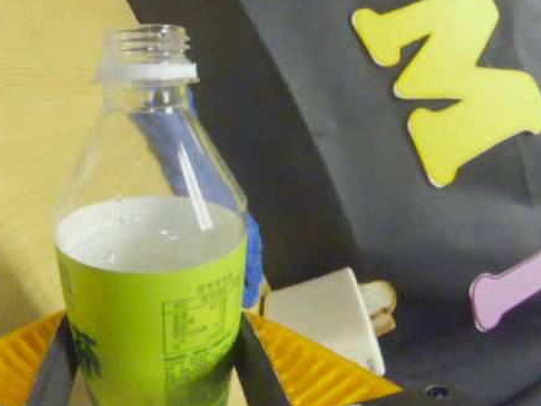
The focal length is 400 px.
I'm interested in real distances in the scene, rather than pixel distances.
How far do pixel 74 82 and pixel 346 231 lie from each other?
1.732 ft

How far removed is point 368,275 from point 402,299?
10.1 centimetres

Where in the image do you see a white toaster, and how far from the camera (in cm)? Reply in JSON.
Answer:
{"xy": [326, 314], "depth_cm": 53.0}

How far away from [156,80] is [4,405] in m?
0.108

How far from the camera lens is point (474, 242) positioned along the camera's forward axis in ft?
2.293

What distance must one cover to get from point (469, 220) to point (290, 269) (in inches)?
14.18

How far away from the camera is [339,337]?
0.482 metres

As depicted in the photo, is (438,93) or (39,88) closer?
(39,88)

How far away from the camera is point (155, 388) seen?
112 millimetres

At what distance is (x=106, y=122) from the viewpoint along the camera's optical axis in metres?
0.101

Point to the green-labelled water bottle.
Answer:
(149, 283)

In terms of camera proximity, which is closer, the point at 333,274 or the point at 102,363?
the point at 102,363

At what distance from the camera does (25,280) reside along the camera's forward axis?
200 mm

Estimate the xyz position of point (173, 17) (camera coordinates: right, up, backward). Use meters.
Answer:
(-0.164, 0.384, -0.633)

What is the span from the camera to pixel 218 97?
0.661 m

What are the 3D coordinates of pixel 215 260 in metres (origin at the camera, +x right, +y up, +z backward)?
(-0.014, -0.018, -0.105)

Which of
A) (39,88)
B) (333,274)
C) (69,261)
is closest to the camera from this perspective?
(69,261)

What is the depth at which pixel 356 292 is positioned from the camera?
1.825 ft

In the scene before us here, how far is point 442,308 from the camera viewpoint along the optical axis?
722mm
